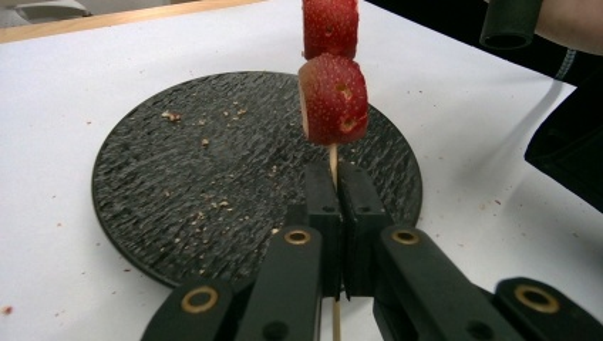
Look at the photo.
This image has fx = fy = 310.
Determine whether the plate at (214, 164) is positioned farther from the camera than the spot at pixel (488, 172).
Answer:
No
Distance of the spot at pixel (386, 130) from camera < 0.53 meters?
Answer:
Yes
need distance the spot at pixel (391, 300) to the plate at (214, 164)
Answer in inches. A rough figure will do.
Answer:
Somewhere around 7 inches.
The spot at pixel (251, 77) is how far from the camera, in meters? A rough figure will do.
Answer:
0.28 meters from the camera.
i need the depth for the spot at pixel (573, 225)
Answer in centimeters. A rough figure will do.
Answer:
Maybe 22 centimeters.
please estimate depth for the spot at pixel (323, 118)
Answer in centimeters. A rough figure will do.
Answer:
It's 9 centimeters away.
